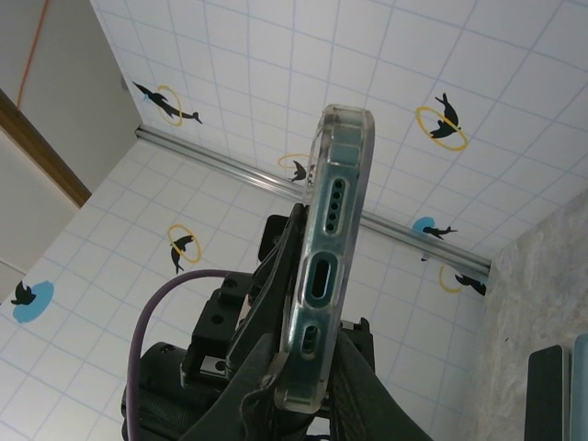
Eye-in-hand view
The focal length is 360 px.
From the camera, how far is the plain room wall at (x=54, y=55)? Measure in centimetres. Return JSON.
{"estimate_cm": 168.9}
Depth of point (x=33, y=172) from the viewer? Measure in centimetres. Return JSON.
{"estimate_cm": 191.4}
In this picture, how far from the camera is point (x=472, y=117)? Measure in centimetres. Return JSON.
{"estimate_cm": 55.1}
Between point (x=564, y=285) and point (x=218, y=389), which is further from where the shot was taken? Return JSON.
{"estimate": "point (x=564, y=285)"}
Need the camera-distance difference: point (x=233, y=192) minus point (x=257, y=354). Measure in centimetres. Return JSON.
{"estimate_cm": 83.8}
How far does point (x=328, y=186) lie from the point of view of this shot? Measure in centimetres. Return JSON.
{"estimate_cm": 7.7}
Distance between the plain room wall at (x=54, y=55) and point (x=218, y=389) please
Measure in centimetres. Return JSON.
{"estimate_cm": 206.5}
